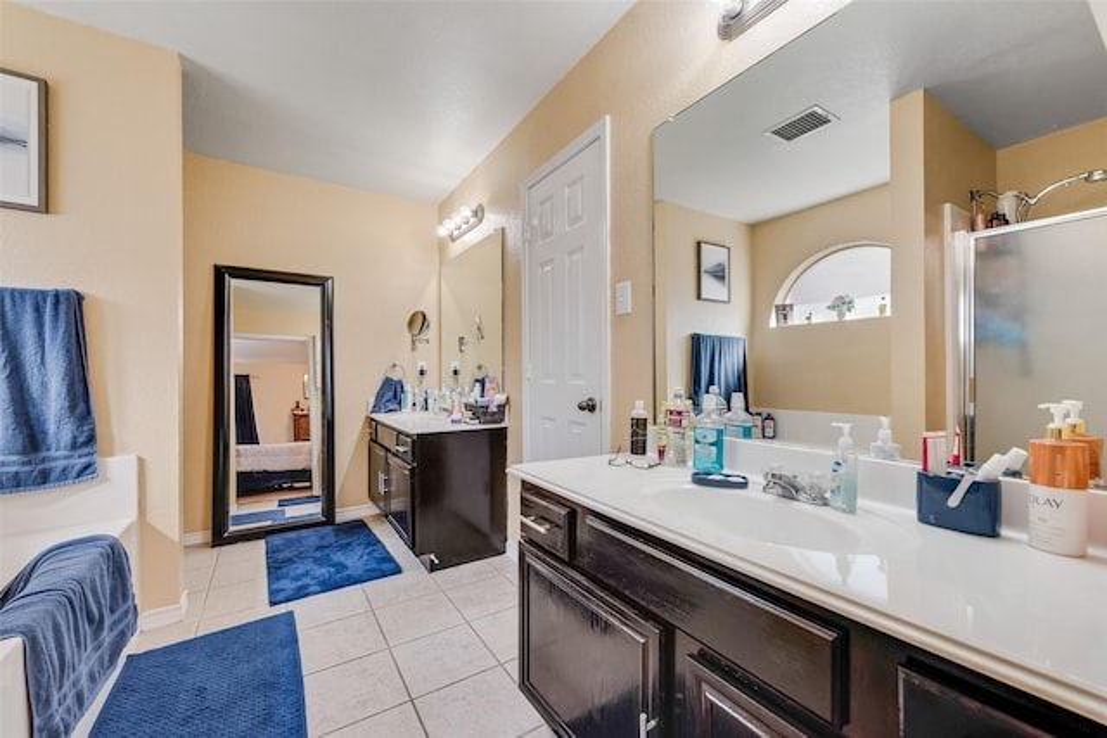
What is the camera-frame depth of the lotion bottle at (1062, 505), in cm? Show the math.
Edge pixels: (1059, 439), (1057, 554)
Physical size parallel to the image plane: about 19.1 cm
Size in the image = sqrt((1059 - 1057)^2 + (554 - 439)^2) = 115 px
Focal length: about 450 px
Depth = focal length * physical size / size in the image = 450 * 19.1 / 115 = 74.7 cm
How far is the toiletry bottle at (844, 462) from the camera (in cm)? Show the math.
Edge pixels: (844, 422), (844, 512)
Physical size parallel to the image plane: about 20.6 cm
Size in the image = 512 - 422 = 90 px
Depth = focal length * physical size / size in the image = 450 * 20.6 / 90 = 103.0 cm
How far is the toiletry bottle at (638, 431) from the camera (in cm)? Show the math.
Edge pixels: (639, 400), (638, 456)
Physical size parallel to the image plane: about 20.1 cm
Size in the image = sqrt((639 - 638)^2 + (456 - 400)^2) = 56 px
Depth = focal length * physical size / size in the image = 450 * 20.1 / 56 = 161.5 cm
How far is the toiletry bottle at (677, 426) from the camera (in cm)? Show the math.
Edge pixels: (678, 388), (675, 465)
Physical size parallel to the image plane: about 25.9 cm
Size in the image = sqrt((678 - 675)^2 + (465 - 388)^2) = 77 px
Depth = focal length * physical size / size in the image = 450 * 25.9 / 77 = 151.4 cm
